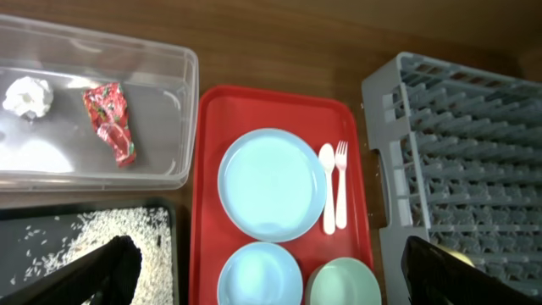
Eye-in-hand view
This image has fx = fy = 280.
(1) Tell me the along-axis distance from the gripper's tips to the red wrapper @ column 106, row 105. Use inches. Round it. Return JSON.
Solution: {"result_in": 13}
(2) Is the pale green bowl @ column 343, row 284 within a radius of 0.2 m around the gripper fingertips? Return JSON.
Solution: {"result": false}
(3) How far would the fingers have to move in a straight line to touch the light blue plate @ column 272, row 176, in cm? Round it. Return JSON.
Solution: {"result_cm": 37}
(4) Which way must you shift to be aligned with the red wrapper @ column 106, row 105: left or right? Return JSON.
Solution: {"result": "left"}
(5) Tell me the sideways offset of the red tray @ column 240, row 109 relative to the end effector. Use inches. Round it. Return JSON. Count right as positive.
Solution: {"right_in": -2}
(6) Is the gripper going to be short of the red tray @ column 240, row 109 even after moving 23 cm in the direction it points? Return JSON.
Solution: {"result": true}
